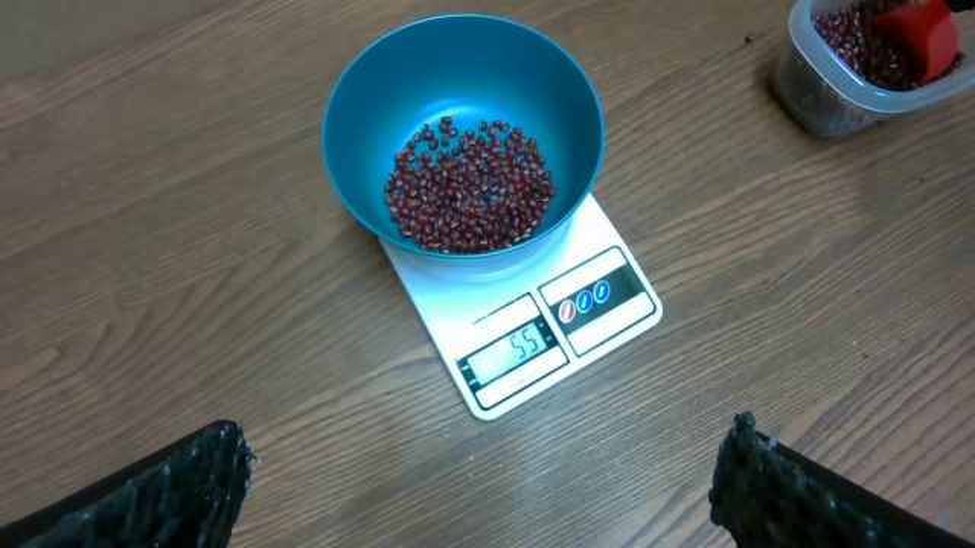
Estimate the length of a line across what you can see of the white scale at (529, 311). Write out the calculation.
Real size: about 15.0 cm
Edges: (432, 335), (615, 232)
Size in pixels = sqrt((615 - 432)^2 + (335 - 232)^2) = 210 px
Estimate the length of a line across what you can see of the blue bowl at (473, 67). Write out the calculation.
Real size: about 16.5 cm
Edges: (323, 136), (604, 136)
Size in pixels = 604 - 323 = 281 px
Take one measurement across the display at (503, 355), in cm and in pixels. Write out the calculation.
Real size: about 5.1 cm
Edges: (475, 372), (540, 334)
Size in pixels = sqrt((540 - 475)^2 + (372 - 334)^2) = 75 px
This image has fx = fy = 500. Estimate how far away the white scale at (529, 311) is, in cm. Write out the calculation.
Distance from the camera = focal length * real size / size in pixels = 500 * 15.0 / 210 = 35.7 cm
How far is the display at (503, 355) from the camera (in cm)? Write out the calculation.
Distance from the camera = focal length * real size / size in pixels = 500 * 5.1 / 75 = 34.0 cm
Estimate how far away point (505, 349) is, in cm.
33.4
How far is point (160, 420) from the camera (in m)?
0.335
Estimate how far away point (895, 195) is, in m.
0.394
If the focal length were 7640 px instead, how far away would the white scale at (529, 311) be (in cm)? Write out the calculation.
Distance from the camera = focal length * real size / size in pixels = 7640 * 15.0 / 210 = 545.7 cm
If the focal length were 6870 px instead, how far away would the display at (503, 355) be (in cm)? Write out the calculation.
Distance from the camera = focal length * real size / size in pixels = 6870 * 5.1 / 75 = 467.2 cm
